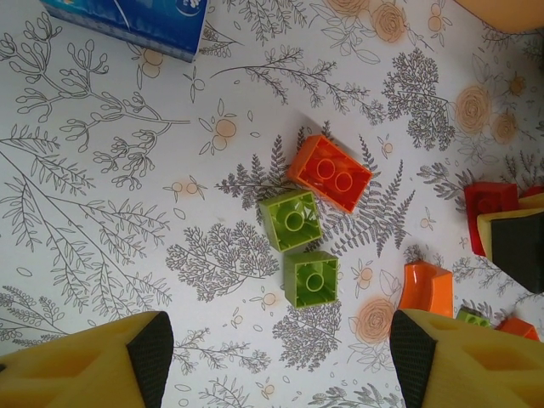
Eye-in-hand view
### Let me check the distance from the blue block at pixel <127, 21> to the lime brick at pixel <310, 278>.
Around 18.4cm.

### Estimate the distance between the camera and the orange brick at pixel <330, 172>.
21.5cm, roughly.

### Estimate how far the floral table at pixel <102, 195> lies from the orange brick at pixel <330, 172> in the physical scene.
It's about 13.9cm.

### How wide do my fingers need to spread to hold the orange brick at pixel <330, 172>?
That'd be about 3.2cm.

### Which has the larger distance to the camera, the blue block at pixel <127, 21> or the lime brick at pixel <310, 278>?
It would be the lime brick.

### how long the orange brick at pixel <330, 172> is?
Roughly 5.1cm.

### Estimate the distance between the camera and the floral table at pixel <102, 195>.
About 19.1cm.

